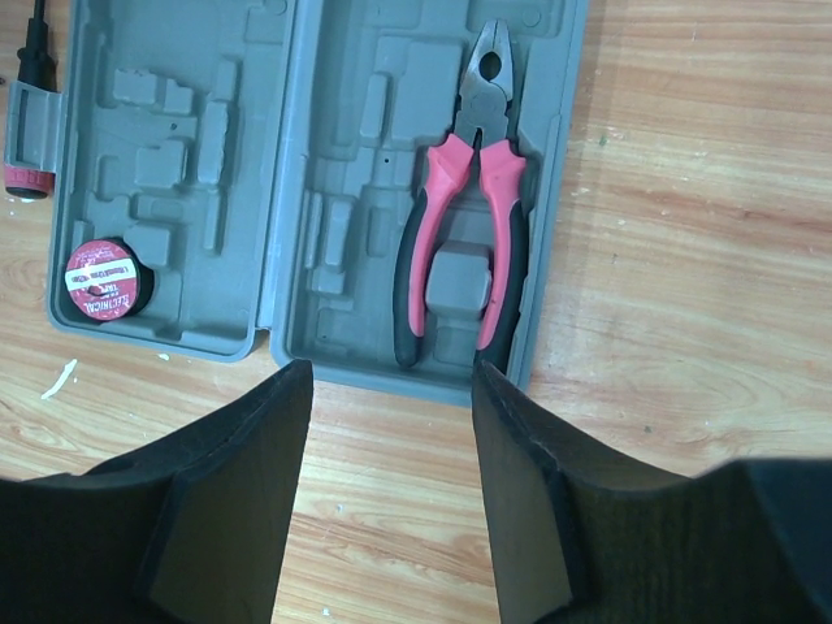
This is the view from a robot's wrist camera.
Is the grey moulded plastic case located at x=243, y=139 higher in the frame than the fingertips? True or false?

true

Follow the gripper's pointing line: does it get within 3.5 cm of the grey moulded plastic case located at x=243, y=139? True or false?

false

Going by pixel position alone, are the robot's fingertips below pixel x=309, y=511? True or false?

false

